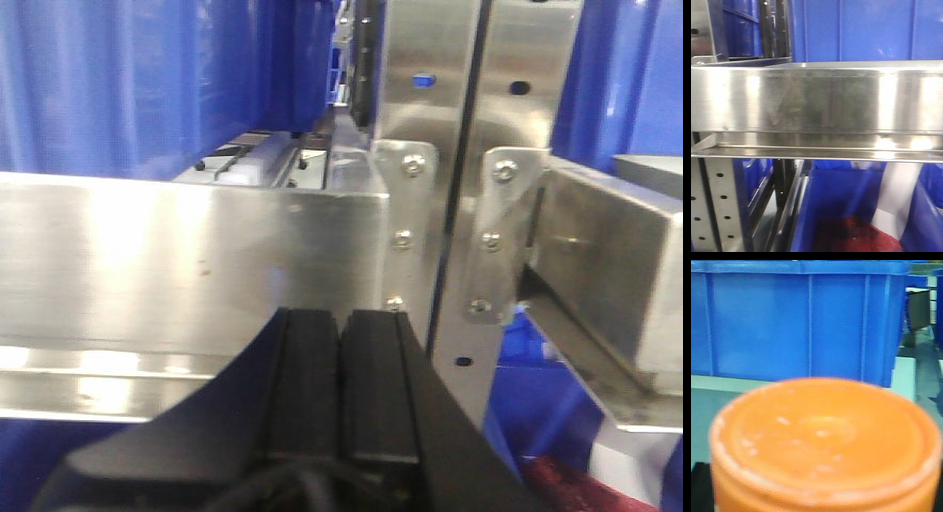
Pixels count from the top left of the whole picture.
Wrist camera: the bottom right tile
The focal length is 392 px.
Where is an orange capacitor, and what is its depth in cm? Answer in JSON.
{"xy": [826, 465], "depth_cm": 7.6}
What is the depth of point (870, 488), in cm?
6.8
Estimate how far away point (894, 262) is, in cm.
44.9
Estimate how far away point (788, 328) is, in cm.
49.6
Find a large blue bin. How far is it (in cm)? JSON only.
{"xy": [770, 320], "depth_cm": 49.9}
